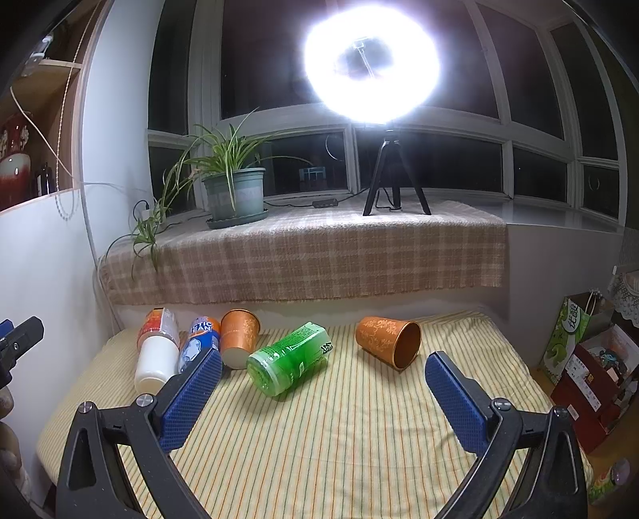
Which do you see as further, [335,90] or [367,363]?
[335,90]

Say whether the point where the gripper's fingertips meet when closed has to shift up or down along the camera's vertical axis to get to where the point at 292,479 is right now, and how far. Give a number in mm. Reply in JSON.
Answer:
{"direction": "down", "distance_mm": 178}

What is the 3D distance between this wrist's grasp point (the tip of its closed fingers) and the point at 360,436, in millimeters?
192

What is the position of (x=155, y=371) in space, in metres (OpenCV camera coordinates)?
(-0.237, 0.136, 0.273)

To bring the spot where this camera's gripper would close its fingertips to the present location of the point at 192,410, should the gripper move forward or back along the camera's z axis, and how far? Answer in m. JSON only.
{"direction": "back", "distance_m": 0.053}

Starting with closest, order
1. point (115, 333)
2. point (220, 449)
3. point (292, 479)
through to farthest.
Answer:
point (292, 479), point (220, 449), point (115, 333)

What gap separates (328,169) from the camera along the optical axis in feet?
3.624

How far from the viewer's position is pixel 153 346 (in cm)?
31.8

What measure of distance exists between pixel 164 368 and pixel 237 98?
1230 millimetres

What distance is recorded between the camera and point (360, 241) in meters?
0.402

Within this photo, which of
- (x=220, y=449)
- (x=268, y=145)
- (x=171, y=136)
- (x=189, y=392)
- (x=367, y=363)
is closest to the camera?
(x=189, y=392)

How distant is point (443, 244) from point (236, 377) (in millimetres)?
413

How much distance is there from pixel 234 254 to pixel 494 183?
138.9 cm

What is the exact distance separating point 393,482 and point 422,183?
121.6cm

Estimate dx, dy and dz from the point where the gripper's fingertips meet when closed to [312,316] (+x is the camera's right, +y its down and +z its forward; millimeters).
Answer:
(-18, 40, 334)

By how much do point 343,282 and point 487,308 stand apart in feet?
1.093

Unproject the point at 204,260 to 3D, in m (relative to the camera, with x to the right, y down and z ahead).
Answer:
(-0.221, -0.030, 0.427)

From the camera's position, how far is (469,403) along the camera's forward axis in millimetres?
66

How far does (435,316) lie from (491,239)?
190 mm

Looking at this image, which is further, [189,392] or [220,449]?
[220,449]

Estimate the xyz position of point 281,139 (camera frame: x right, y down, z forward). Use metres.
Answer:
(-0.196, -0.661, 1.047)

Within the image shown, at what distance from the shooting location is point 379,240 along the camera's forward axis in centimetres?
39.9

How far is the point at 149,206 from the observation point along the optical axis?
26.19 inches

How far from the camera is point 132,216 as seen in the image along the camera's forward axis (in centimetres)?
58.7

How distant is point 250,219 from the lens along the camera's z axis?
503 millimetres

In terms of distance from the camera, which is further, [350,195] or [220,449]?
[350,195]

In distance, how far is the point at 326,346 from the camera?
0.356 m
